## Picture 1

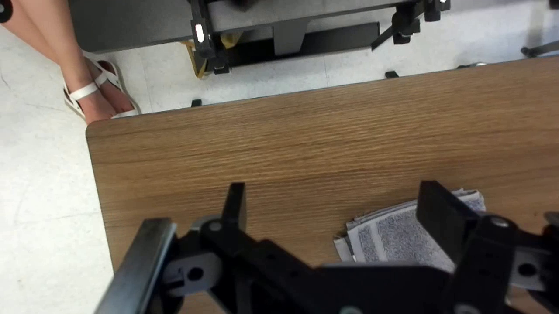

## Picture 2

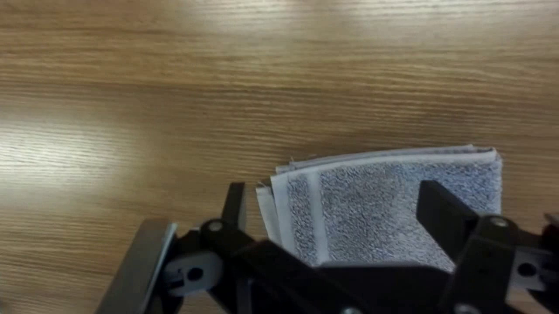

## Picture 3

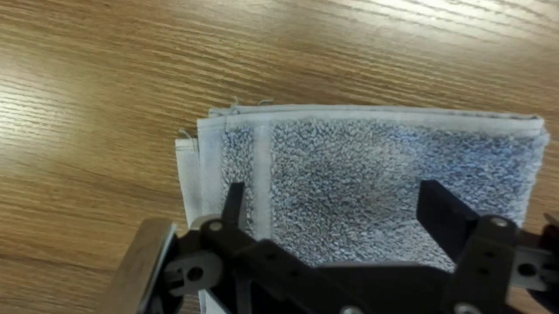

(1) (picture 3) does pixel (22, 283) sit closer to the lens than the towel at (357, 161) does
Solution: No
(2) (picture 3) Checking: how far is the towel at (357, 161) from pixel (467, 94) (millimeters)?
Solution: Roughly 71 mm in a straight line.
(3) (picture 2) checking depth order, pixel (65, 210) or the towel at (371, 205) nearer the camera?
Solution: Closer: the towel at (371, 205)
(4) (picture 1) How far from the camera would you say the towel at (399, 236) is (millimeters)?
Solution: That's 428 mm.
